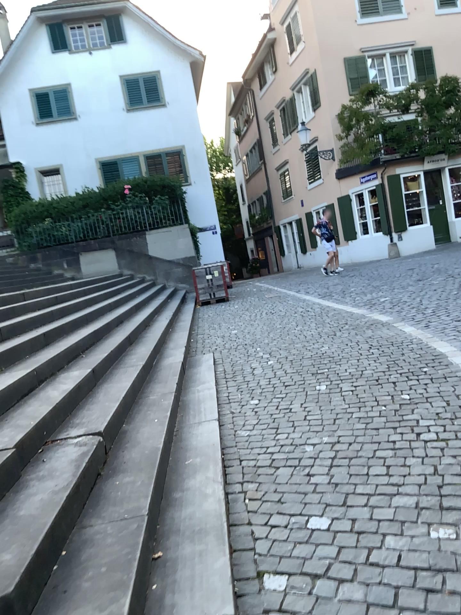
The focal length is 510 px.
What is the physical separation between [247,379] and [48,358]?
179cm

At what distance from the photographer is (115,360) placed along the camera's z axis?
4.94 m

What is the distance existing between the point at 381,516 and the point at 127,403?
2180 millimetres

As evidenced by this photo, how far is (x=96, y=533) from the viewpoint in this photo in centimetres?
208

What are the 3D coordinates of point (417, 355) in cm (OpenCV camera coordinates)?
(177, 51, 479)

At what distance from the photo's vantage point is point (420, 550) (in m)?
2.01

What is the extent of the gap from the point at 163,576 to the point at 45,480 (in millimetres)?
738

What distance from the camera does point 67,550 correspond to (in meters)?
2.00

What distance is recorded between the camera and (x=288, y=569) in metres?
2.02

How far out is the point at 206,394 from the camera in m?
4.44

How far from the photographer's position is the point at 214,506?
8.20ft

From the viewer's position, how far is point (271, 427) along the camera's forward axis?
357cm

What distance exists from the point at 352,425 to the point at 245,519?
4.00 ft

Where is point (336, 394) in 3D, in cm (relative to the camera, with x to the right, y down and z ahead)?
(85, 74, 406)

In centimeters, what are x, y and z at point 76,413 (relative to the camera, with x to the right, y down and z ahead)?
(-102, 75, 340)

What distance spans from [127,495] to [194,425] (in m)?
1.28

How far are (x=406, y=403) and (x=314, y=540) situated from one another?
1.70 m

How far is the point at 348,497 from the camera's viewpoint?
2482 mm
